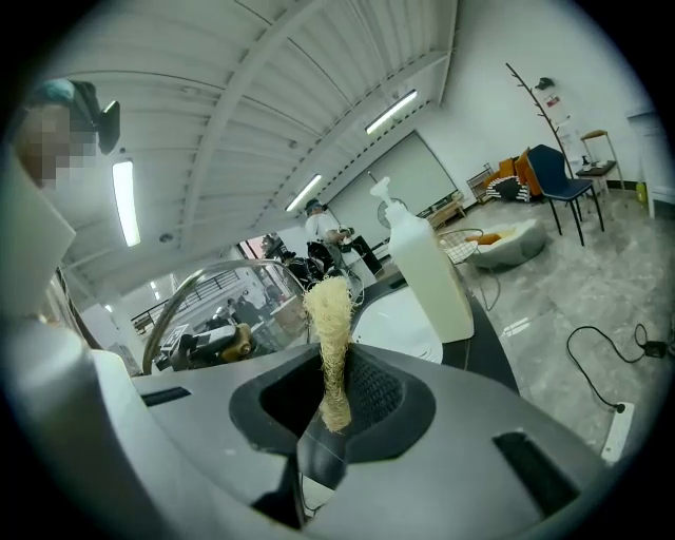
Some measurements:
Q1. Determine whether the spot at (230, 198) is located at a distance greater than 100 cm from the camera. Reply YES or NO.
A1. YES

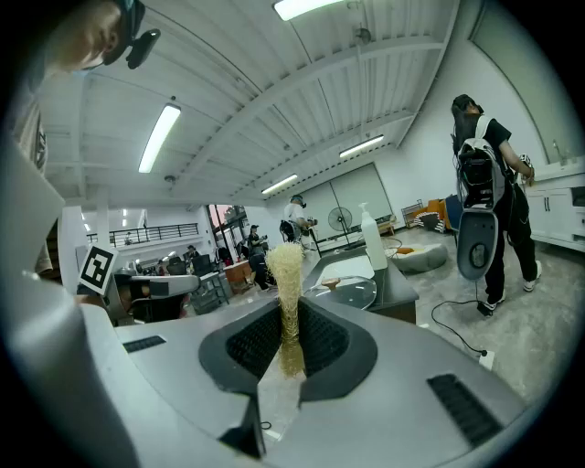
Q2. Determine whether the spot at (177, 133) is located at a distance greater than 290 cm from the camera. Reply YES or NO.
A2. NO

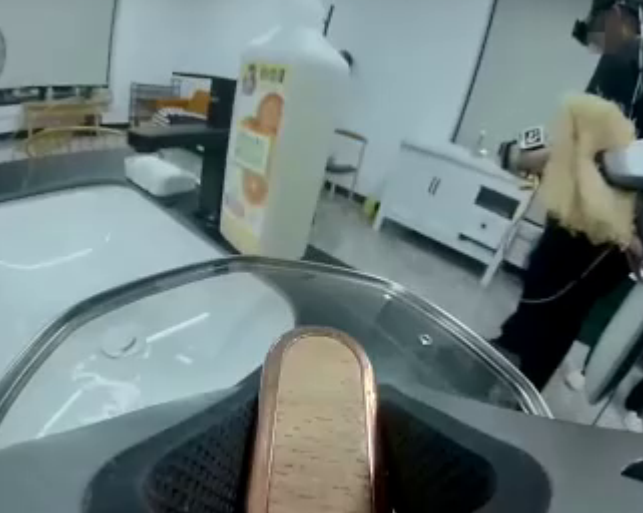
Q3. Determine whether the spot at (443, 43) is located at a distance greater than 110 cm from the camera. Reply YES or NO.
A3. YES

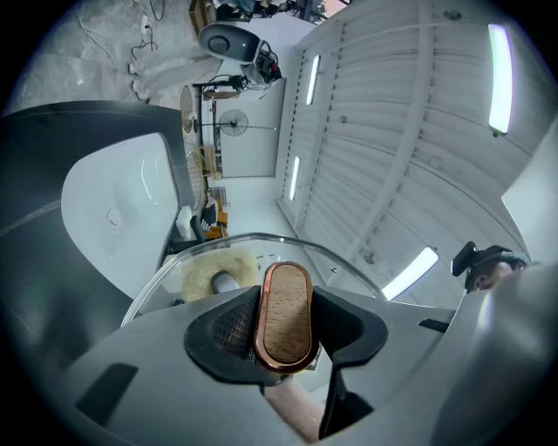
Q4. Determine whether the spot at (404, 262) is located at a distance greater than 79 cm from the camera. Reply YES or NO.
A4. YES

